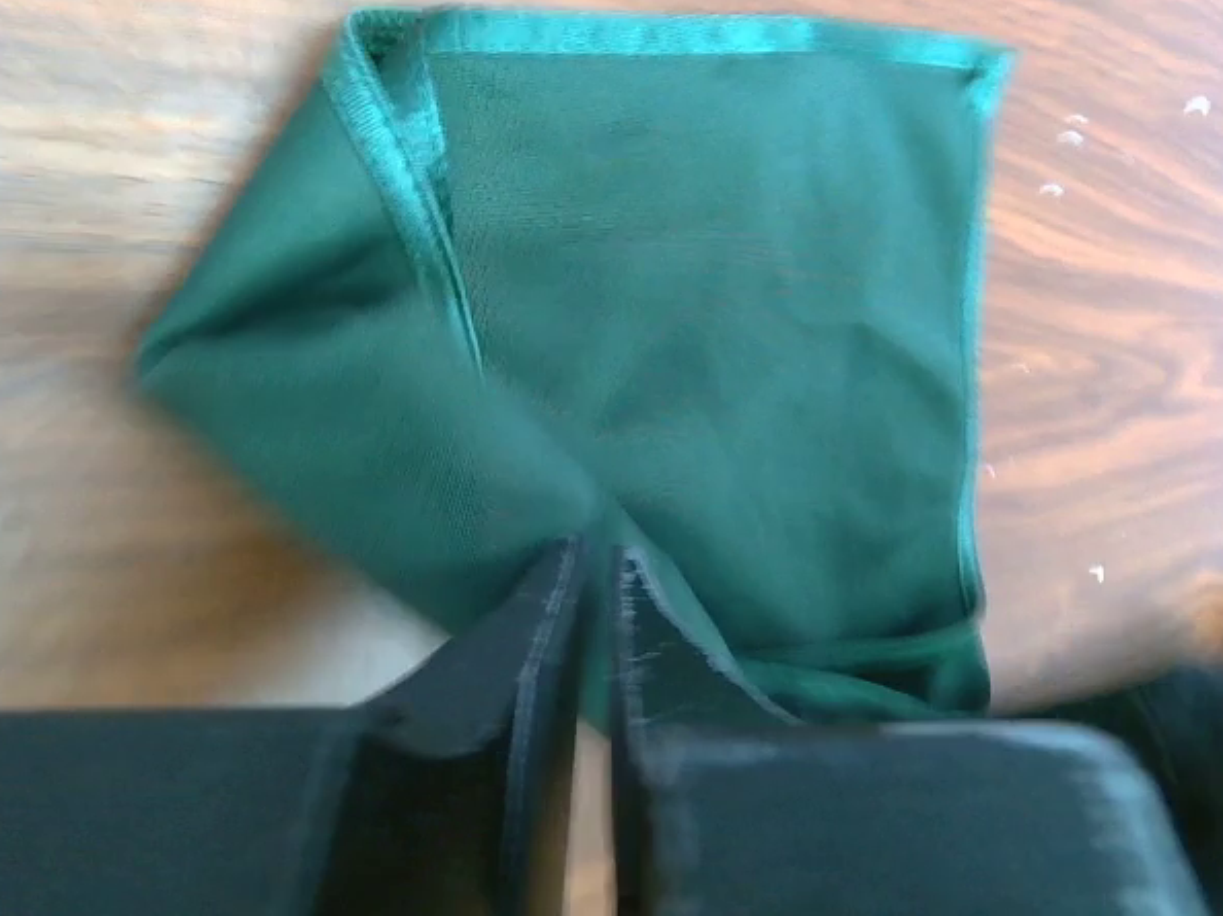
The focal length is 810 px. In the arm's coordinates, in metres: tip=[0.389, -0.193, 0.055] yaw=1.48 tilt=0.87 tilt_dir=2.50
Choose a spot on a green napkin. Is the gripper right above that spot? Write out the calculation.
Green napkin: at (612, 278)
Where the gripper would land: (516, 520)
Offset right in the picture ≈ 0.011 m
Offset up in the picture ≈ 0.052 m
Picture right, in the arm's axes = (cos(yaw), sin(yaw)) = (cos(1.48), sin(1.48)) = (0.091, 0.996)
Picture up, in the arm's axes = (-sin(yaw), cos(yaw)) = (-0.996, 0.091)
Move = offset right · picture right + offset up · picture up = 0.011 · (0.091, 0.996) + 0.052 · (-0.996, 0.091) = (-0.051, 0.016) m
Target = tip + move = (0.389, -0.193) + (-0.051, 0.016) = (0.338, -0.177) m
Length of the move = √((-0.051)² + 0.016²) = 0.053 m
Lined up (within 0.02 m)? 0.053 ≥ 0.02, so no
